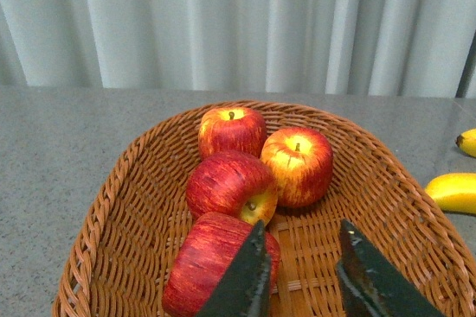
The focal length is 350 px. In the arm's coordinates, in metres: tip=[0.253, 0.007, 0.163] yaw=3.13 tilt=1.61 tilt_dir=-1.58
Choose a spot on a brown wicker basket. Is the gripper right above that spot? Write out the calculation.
Brown wicker basket: at (118, 225)
Spot straight below the gripper: below the image
Offset right in the image: about -0.109 m
Offset up in the image: about 0.113 m
Image right, in the arm's axes = (cos(yaw), sin(yaw)) = (cos(3.13), sin(3.13)) = (-1.000, 0.012)
Image up, in the arm's axes = (-sin(yaw), cos(yaw)) = (-0.012, -1.000)
Move = offset right * image right + offset up * image up = -0.109 * (-1.000, 0.012) + 0.113 * (-0.012, -1.000) = (0.108, -0.114) m
Goal = tip + move = (0.253, 0.007) + (0.108, -0.114) = (0.361, -0.107) m
Length of the move = sqrt(0.108^2 + (-0.114)^2) = 0.157 m
Lined up (within 0.02 m)? 0.157 >= 0.02, so no
